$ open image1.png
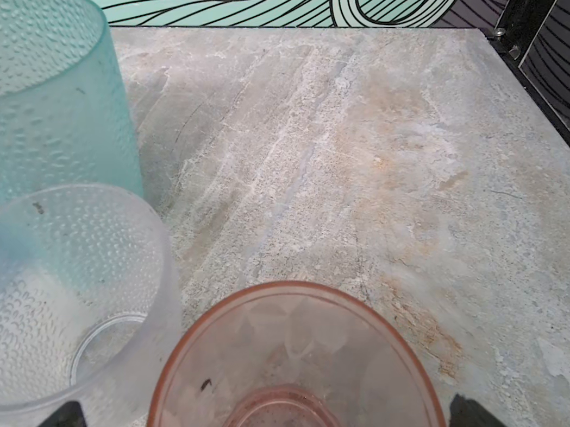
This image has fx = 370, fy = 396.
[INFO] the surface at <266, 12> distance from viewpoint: 0.42 m.
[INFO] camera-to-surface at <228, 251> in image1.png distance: 0.21 m.
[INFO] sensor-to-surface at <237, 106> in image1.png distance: 0.30 m.
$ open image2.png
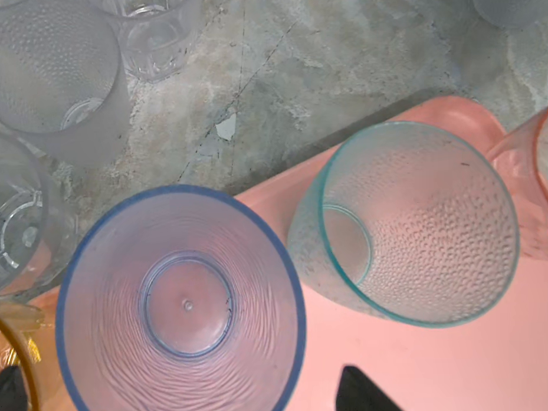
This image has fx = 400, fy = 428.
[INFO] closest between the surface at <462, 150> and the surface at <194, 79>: The surface at <462, 150>.
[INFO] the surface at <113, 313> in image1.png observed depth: 0.18 m.
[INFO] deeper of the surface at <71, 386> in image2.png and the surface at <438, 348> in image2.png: The surface at <438, 348> in image2.png.
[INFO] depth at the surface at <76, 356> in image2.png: 0.13 m.
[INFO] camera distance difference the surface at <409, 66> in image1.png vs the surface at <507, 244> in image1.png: 0.12 m.
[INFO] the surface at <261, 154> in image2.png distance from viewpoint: 0.30 m.
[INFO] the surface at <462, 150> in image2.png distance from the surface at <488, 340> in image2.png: 0.16 m.
